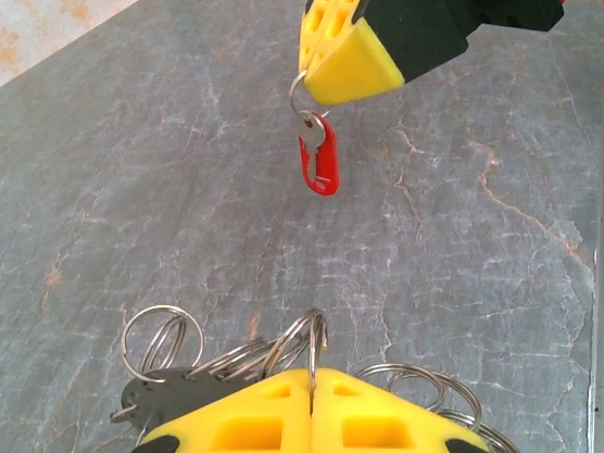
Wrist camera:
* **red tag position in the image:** (319,162)
